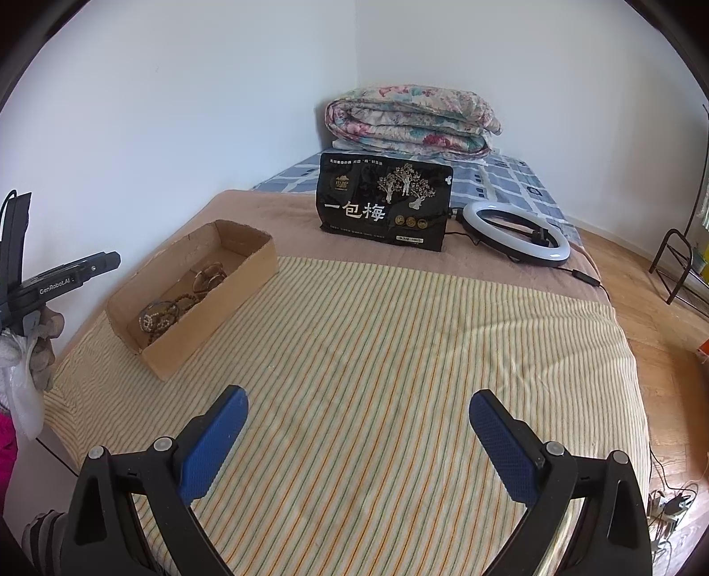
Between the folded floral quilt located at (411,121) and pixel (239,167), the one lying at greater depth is the folded floral quilt located at (411,121).
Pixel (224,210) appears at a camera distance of 63.4 centimetres.
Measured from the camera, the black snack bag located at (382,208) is 46.0 centimetres away.
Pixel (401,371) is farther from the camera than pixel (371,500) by 10.1 centimetres.
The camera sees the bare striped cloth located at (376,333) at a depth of 32.5 centimetres.
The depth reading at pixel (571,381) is 24.8 centimetres.
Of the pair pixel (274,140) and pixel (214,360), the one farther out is pixel (274,140).
